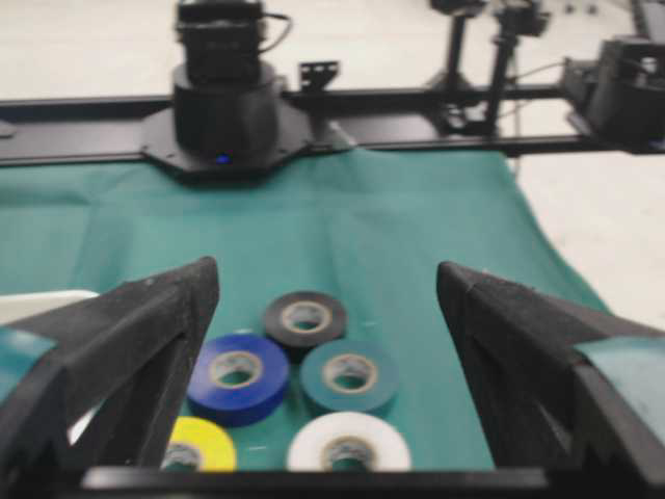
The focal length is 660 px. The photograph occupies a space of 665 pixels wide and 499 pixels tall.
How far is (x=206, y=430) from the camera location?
0.435 meters

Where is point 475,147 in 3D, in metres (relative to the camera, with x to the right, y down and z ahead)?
(0.194, -0.124, 0.837)

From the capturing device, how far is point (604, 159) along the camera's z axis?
2473 millimetres

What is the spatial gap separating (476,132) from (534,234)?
25.0 cm

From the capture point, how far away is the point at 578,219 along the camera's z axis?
2.127 meters

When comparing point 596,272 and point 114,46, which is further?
point 114,46

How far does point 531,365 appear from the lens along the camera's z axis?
0.101 m

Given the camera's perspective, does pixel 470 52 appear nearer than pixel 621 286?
No

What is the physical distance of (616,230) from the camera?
208.9 centimetres

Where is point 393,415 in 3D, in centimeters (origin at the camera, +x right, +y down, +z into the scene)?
(5.1, 12.3, 47.7)

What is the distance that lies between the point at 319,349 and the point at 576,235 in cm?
174.6

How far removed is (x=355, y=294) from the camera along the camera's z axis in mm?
587

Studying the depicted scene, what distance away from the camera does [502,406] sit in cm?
12.8

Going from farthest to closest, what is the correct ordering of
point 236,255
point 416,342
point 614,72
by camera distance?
1. point 614,72
2. point 236,255
3. point 416,342

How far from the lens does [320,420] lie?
44.4cm

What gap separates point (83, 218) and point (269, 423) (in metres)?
0.347

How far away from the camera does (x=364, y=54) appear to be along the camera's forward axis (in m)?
3.163

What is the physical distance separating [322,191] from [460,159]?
0.189 meters

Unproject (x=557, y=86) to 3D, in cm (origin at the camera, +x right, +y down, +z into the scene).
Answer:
(35.5, -23.9, 99.4)

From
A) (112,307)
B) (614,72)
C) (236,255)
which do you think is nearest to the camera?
(112,307)

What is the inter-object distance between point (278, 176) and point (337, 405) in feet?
1.216

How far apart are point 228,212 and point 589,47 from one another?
3063mm
